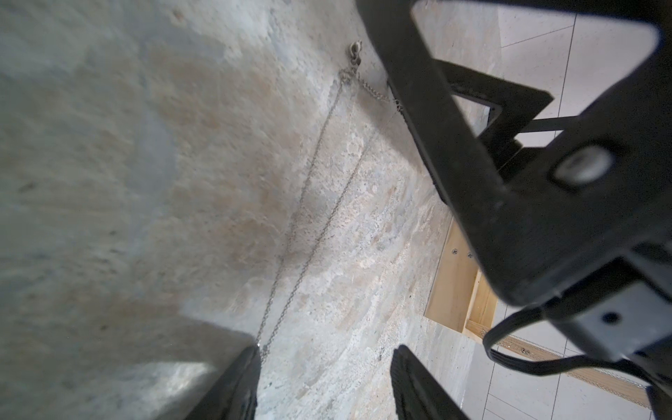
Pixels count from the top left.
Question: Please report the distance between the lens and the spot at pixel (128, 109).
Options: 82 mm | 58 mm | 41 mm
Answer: 58 mm

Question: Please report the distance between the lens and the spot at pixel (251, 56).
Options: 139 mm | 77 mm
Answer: 77 mm

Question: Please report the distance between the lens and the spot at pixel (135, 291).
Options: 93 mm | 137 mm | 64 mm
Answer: 64 mm

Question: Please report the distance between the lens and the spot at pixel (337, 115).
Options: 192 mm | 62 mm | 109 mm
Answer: 109 mm

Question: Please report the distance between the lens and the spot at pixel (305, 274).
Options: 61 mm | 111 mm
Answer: 111 mm

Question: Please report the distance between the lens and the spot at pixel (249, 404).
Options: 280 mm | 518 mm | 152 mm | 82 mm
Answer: 82 mm

